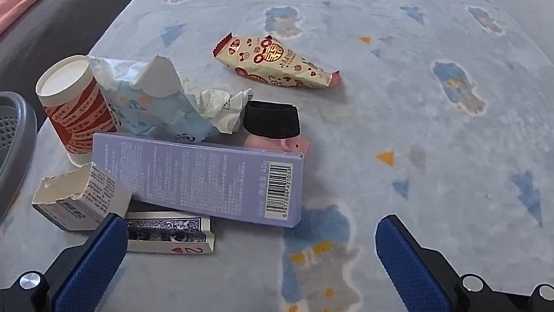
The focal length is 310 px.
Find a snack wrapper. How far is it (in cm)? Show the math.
Location: (258, 59)
Edge pixels: (269, 84), (283, 45)
Span in pixels = sqrt((283 - 269)^2 + (84 - 45)^2) = 41 px
Actual span ≈ 4.0 cm
Depth = focal length * actual span / span in pixels = 310 * 4.0 / 41 = 30.2 cm
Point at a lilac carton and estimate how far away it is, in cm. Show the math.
Location: (247, 185)
Edge pixels: (193, 212), (201, 143)
Span in pixels = sqrt((201 - 193)^2 + (212 - 143)^2) = 69 px
Actual span ≈ 4.5 cm
Depth = focal length * actual span / span in pixels = 310 * 4.5 / 69 = 20.2 cm
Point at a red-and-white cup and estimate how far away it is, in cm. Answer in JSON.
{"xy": [68, 91], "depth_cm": 20.3}
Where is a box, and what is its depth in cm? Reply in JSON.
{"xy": [74, 201], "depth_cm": 16.1}
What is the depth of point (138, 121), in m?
0.197
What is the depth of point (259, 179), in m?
0.182
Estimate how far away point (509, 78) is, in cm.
28.1
